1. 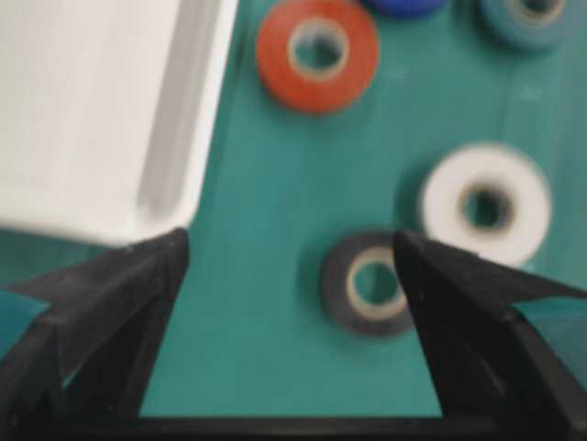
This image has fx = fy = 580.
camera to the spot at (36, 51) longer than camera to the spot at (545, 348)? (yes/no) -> yes
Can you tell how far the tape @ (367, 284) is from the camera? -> 35.7 cm
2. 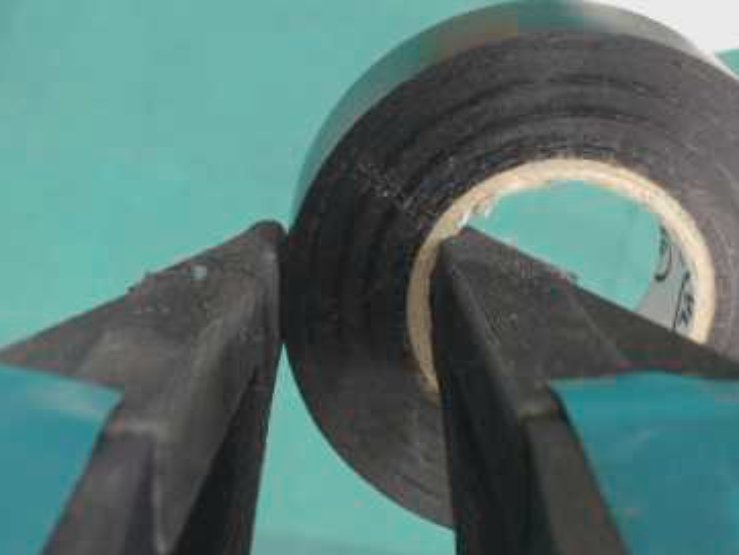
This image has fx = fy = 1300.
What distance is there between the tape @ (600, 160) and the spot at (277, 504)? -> 25.2 cm
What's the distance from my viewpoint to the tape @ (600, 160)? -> 14.3 cm
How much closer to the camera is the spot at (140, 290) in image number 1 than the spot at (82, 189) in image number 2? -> 22.3 cm
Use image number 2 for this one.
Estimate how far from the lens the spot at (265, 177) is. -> 34.9 cm
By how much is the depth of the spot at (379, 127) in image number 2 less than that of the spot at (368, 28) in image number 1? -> 20.5 cm
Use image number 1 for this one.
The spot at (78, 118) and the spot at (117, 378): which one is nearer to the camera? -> the spot at (117, 378)
